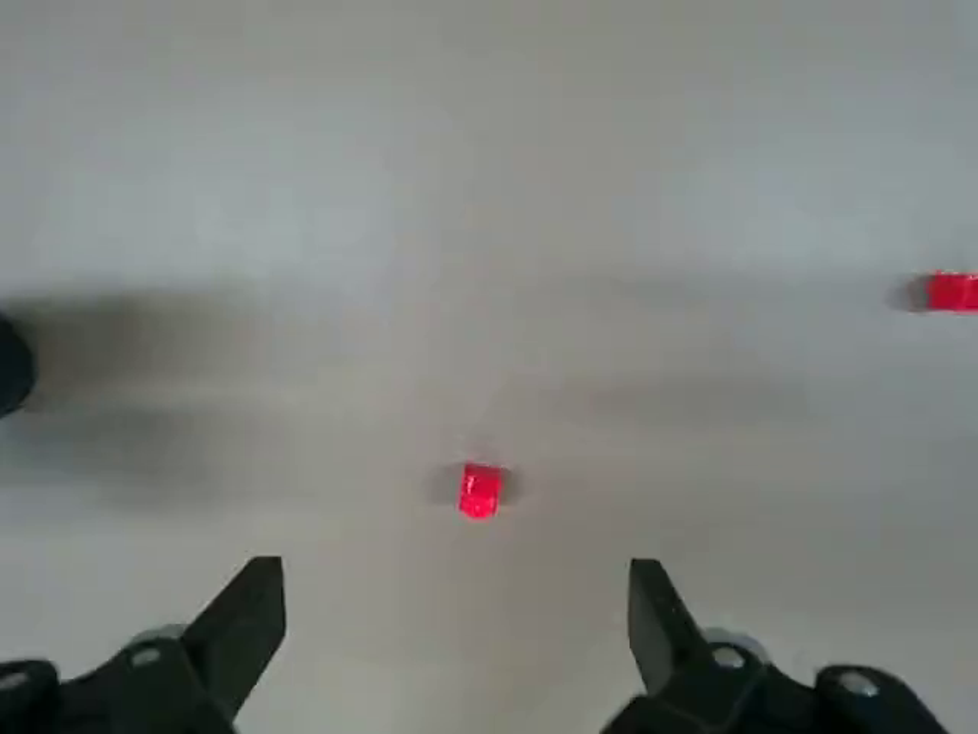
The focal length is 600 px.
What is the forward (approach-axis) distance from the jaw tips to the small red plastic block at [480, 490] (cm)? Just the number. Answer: 34.5
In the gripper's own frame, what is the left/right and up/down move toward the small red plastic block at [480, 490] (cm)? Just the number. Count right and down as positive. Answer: [-0.7, 9.2]
